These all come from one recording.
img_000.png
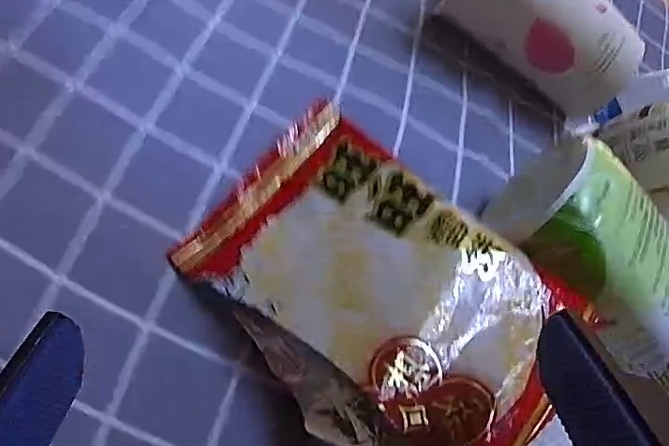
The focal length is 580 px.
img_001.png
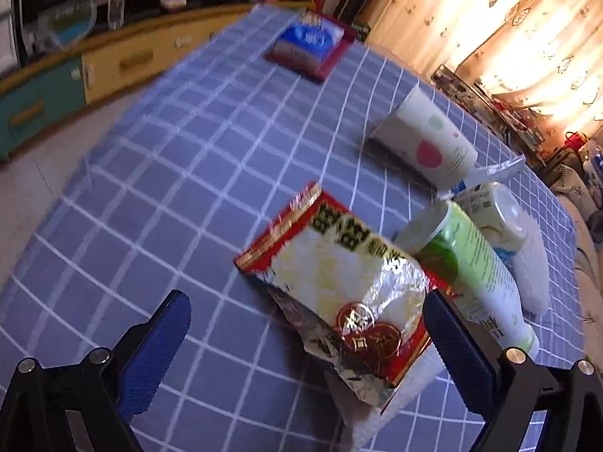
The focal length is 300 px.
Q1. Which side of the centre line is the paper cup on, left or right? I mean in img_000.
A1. right

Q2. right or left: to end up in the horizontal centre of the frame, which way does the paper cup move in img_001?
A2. left

